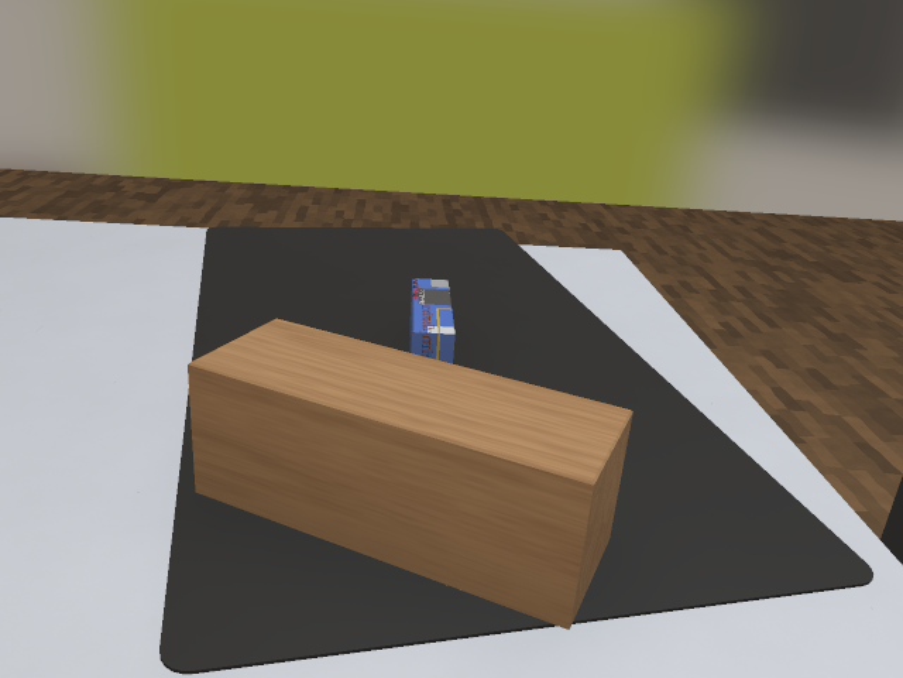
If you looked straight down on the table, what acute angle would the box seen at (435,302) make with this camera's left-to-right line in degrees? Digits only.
87
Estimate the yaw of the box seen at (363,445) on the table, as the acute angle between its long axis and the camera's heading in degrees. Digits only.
67
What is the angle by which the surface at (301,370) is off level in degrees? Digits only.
0
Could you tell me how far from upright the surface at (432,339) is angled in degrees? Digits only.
2
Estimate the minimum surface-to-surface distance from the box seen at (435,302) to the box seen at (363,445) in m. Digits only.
0.079
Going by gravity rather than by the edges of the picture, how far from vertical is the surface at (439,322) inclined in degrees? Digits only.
90
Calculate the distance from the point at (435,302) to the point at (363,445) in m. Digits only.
0.185
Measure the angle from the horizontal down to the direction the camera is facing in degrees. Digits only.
23
